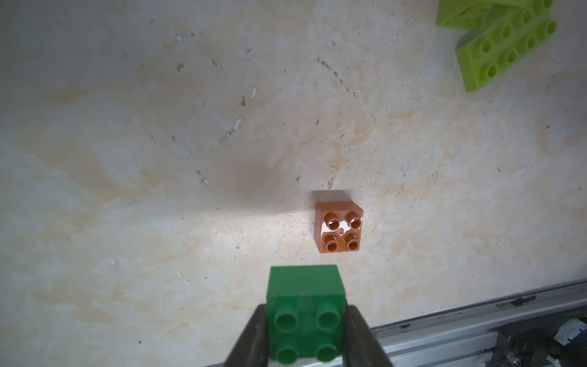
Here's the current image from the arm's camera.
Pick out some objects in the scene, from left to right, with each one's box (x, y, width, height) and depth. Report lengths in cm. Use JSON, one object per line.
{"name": "lime green toy brick", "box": [267, 265, 79, 99], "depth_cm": 7.9}
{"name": "brown toy brick", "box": [315, 201, 48, 52], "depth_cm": 14.2}

